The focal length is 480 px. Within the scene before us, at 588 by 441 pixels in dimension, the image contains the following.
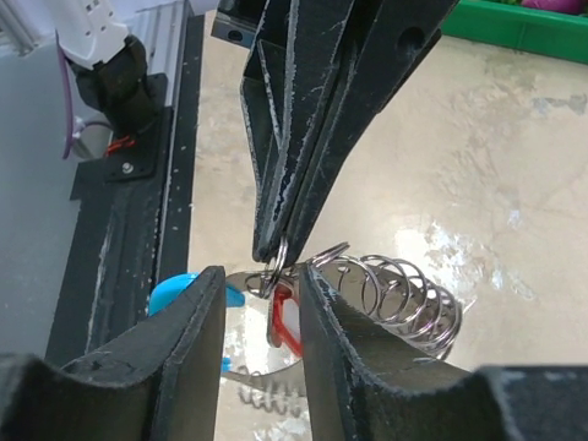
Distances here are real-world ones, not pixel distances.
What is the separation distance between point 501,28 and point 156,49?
507mm

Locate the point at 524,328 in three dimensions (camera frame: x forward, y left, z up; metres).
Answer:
(0.434, -0.202, -0.095)

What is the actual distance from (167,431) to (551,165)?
21.49 inches

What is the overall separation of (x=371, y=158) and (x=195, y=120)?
0.833ft

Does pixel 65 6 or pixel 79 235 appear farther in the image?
pixel 79 235

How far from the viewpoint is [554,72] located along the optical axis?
0.591 metres

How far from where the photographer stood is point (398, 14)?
131 mm

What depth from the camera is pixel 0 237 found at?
599mm

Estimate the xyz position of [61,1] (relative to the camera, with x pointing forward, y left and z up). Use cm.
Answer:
(46.0, 23.1, 21.7)

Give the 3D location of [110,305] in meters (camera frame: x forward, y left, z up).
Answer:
(0.514, 0.200, -0.093)

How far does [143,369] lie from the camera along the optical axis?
0.070 metres

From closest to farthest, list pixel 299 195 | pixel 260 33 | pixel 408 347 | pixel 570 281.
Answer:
1. pixel 408 347
2. pixel 299 195
3. pixel 260 33
4. pixel 570 281

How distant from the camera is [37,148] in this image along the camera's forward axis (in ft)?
2.237

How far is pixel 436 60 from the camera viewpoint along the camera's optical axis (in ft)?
2.088

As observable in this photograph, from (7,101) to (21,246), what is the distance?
0.322 m

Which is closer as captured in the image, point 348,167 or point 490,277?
point 490,277

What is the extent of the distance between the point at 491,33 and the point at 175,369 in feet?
2.157

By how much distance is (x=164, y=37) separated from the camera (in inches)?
30.67

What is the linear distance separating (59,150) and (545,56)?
0.658 m

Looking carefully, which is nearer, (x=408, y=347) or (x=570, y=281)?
(x=408, y=347)

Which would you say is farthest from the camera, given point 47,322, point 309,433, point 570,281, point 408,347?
point 47,322

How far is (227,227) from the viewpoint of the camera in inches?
21.71

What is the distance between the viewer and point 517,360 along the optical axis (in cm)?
42.0
